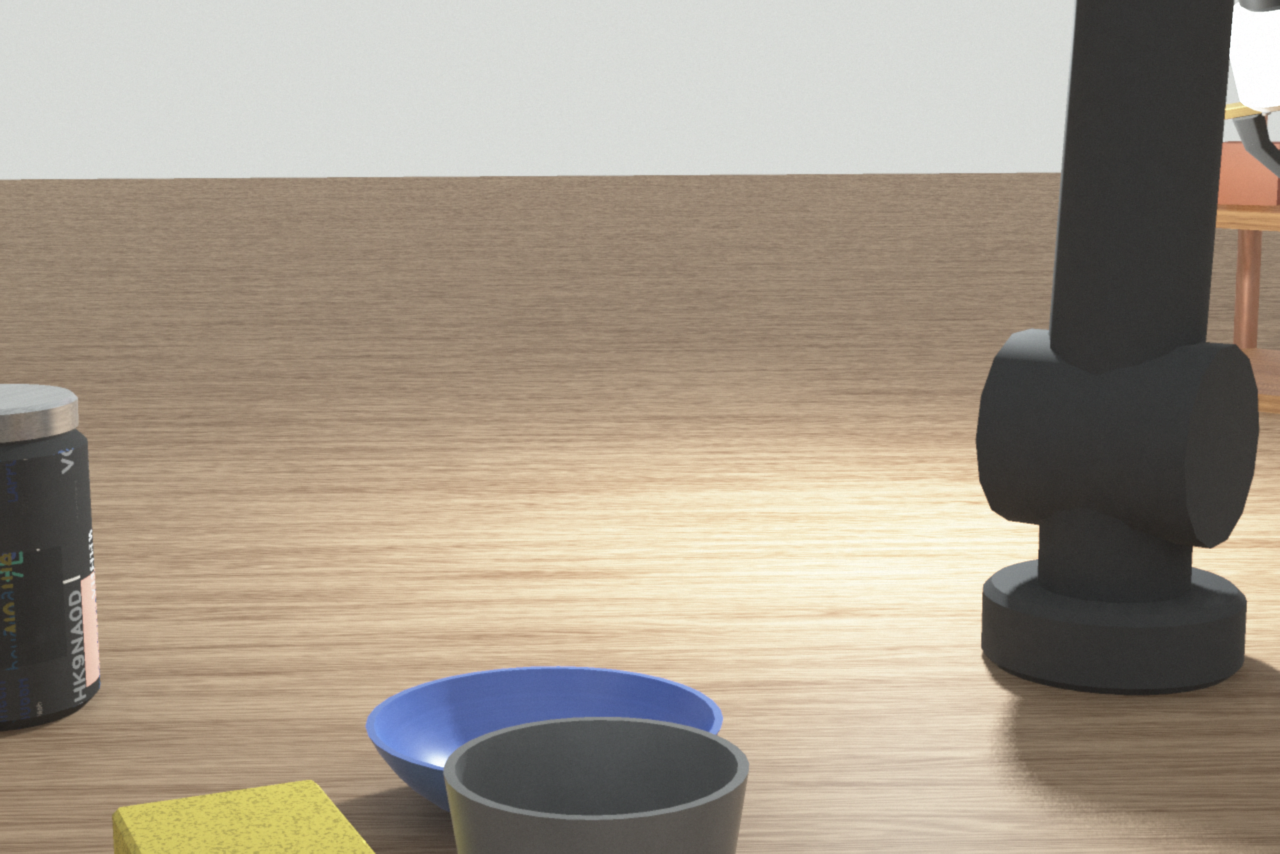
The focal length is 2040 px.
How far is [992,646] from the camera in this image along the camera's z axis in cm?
90.6

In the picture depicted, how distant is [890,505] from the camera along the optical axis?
49.09 inches

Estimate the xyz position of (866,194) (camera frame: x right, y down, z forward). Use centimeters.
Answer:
(47.3, -48.6, 427.0)

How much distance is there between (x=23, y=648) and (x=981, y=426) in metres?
0.414

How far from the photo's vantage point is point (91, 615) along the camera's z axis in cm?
85.2

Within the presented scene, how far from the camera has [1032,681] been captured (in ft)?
2.914

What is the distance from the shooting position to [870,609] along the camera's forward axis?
1008mm

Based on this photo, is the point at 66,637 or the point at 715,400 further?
the point at 715,400

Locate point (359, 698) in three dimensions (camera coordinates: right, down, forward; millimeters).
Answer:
(-119, 116, 870)

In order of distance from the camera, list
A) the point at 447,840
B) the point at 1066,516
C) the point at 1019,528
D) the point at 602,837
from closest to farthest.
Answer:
the point at 602,837
the point at 447,840
the point at 1066,516
the point at 1019,528

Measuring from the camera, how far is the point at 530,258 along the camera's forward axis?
2.873 metres

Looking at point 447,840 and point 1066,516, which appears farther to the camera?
point 1066,516

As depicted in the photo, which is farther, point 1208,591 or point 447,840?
point 1208,591

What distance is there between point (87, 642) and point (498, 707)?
7.26 inches

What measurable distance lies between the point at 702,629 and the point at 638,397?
696 millimetres

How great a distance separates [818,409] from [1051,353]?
0.705 meters

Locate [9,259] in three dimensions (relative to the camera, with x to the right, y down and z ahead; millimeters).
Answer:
(-893, -237, 2896)

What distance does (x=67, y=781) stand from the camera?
0.770 meters

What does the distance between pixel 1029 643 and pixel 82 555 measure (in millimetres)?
402

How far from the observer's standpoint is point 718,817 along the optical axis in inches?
20.46

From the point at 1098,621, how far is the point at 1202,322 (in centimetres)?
13.8

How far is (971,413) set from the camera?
1575 mm

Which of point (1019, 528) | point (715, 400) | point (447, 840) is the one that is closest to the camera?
point (447, 840)
